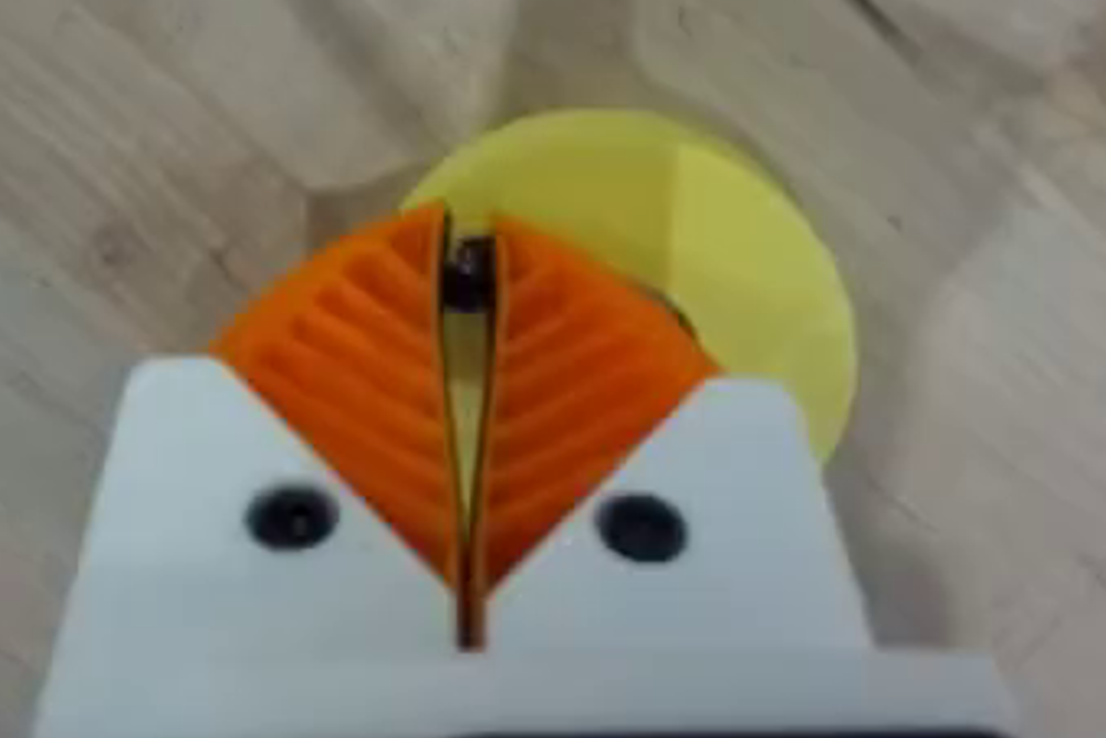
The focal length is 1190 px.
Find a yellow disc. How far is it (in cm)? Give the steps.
Position in the image: (618, 177)
Edges: (497, 132), (853, 350)
Size in the image = √((853 − 497)² + (350 − 132)²) = 417 px
Real size ≈ 7.6 cm
Distance = focal length × real size ÷ size in the image = 1190 × 7.6 ÷ 417 = 21.7 cm
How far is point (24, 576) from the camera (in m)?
0.26
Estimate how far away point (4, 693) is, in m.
0.27
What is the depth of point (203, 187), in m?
0.23
